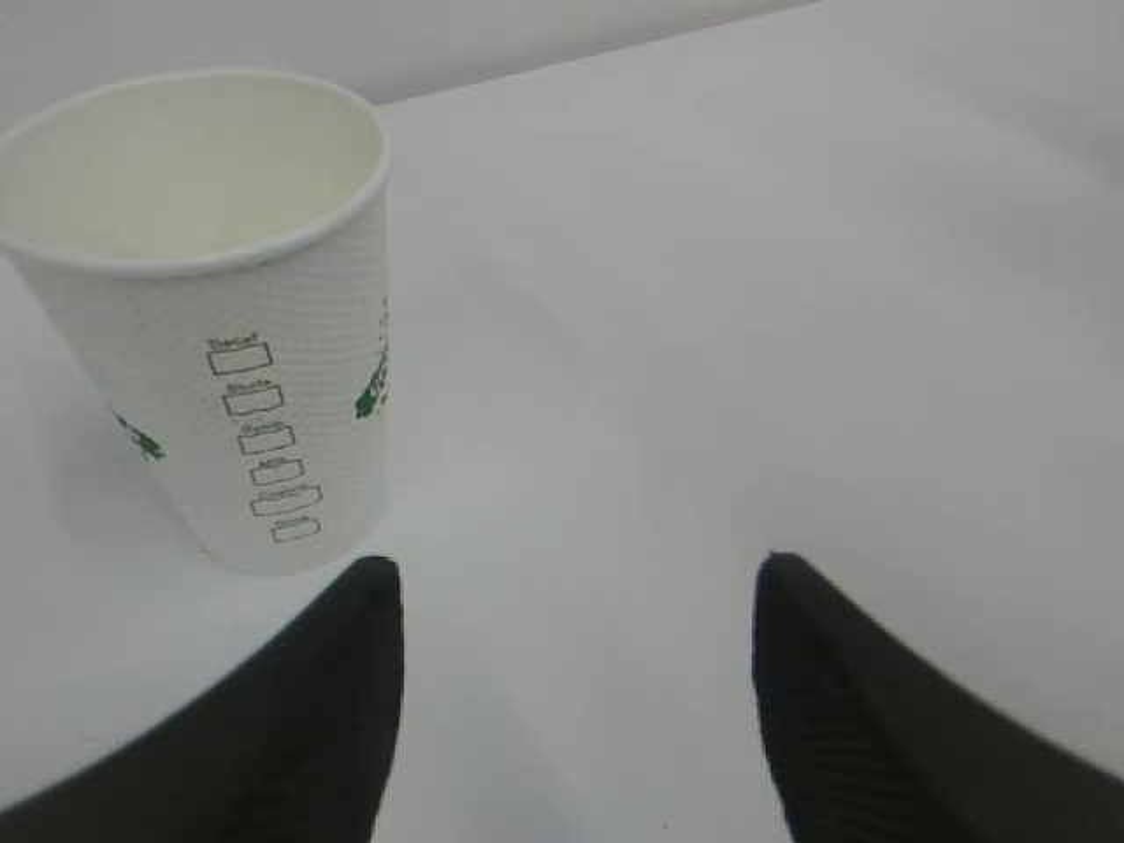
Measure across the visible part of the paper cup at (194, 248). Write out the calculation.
Actual size ≈ 12.0 cm
Opposite edges: (194, 72), (194, 531)
Size in the image = 531 - 72 = 459 px
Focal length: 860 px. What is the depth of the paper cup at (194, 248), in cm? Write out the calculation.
Depth = focal length · actual size / size in the image = 860 · 12.0 / 459 = 22.5 cm
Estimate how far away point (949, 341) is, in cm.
33.3
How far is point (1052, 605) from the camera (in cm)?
24.6
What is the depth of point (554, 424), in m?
0.297
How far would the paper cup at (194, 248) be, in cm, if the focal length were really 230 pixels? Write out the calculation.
Depth = focal length · actual size / size in the image = 230 · 12.0 / 459 = 6.0 cm
